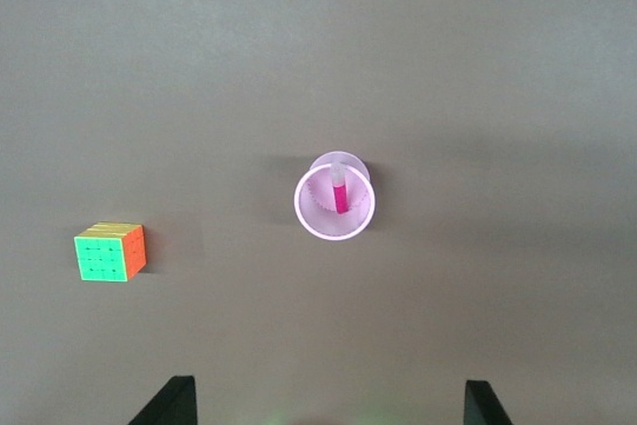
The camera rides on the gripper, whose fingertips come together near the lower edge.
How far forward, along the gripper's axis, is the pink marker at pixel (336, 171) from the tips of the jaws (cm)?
33.6

